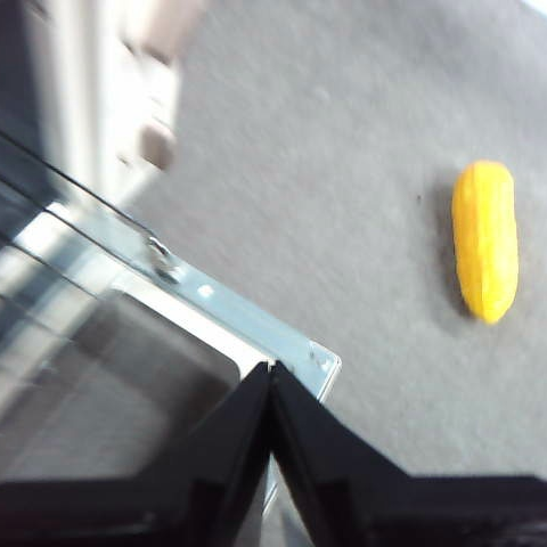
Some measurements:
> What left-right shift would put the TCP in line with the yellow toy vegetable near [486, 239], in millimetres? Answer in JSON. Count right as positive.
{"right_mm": 157}
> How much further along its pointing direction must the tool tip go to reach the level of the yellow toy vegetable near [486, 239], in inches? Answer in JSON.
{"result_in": 10.2}
